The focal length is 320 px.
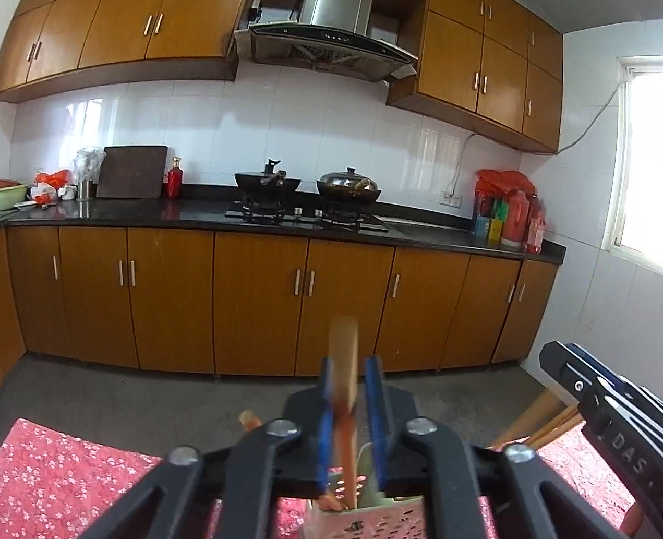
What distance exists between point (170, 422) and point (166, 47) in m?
1.642

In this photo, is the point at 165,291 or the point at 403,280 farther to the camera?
the point at 403,280

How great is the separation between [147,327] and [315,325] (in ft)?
2.518

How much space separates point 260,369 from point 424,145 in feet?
5.256

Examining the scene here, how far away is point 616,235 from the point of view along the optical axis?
51.94 inches

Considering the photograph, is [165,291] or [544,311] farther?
[544,311]

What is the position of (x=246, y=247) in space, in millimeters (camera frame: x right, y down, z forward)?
(-336, -89, 1246)

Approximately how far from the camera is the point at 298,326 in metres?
1.399

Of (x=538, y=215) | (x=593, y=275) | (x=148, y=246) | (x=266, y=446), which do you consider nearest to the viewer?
(x=266, y=446)

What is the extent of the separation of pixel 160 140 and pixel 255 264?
100.4 cm

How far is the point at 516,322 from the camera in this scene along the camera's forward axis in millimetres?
1691

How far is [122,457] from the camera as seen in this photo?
29.7 centimetres

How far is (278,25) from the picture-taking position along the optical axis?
1077 millimetres

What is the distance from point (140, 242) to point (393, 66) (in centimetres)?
142.5

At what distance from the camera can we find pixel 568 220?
1.604m

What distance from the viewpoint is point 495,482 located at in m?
0.057

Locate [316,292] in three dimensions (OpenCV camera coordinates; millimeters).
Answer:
(-63, 97, 1369)

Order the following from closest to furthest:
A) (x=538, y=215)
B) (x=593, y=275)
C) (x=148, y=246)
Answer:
(x=148, y=246) → (x=593, y=275) → (x=538, y=215)

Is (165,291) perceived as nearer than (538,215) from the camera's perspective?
Yes

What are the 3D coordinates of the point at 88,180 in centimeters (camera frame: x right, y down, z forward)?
(-138.3, -52.5, 138.3)

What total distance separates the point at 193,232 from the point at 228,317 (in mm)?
387

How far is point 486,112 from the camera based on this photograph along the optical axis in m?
1.488

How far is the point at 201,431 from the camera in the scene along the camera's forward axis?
1.081 meters
